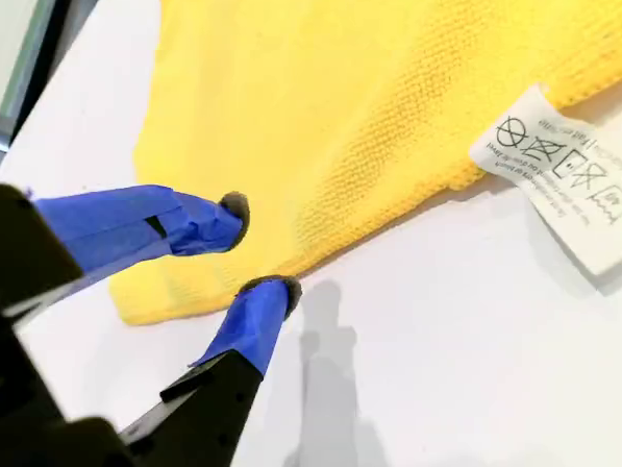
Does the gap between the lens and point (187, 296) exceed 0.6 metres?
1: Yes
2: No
2
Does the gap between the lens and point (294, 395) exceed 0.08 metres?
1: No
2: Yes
2
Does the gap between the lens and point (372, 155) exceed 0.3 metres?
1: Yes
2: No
2
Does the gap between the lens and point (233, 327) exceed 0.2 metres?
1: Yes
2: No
2
